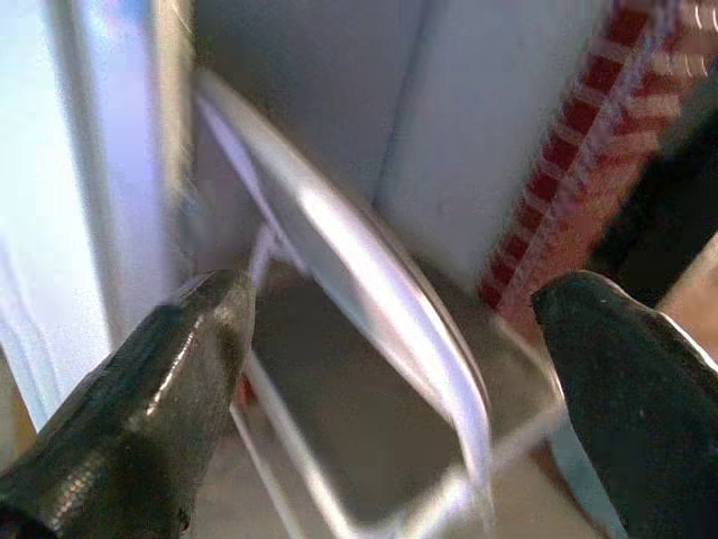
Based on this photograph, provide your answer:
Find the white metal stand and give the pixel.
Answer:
[370,292]

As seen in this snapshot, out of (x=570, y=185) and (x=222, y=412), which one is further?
(x=570, y=185)

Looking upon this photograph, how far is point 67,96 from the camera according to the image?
0.621 ft

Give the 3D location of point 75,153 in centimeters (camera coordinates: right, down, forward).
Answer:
(-13.1, -5.1, 20.5)

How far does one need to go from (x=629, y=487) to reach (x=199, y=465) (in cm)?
7.0

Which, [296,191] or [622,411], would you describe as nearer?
[622,411]

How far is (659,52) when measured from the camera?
498mm

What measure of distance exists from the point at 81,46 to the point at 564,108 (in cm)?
57.8

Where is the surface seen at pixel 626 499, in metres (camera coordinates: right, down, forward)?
(0.043, 0.038, 0.073)

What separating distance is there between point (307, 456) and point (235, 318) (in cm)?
47.4

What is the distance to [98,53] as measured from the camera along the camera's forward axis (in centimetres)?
17.5

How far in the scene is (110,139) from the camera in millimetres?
197

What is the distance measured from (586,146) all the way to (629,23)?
0.140 metres

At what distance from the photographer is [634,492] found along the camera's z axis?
0.071 m

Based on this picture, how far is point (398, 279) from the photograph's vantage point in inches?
9.76

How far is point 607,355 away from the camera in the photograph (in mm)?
78

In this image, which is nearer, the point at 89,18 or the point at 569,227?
the point at 89,18

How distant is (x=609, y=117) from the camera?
0.547m
